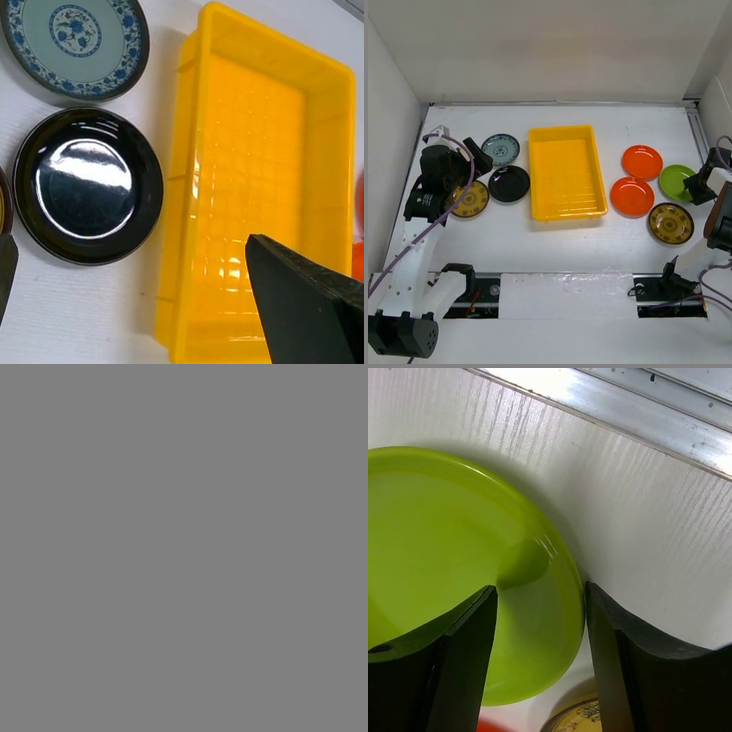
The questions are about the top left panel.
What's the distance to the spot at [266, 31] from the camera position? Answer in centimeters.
approx. 45.4 cm
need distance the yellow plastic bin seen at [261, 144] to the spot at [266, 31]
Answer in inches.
approx. 5.3 in
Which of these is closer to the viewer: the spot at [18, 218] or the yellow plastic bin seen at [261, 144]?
the spot at [18, 218]
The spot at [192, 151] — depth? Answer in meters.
approx. 0.382 m
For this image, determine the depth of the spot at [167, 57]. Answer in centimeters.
approx. 45.0 cm
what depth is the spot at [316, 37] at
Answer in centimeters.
approx. 60.5 cm
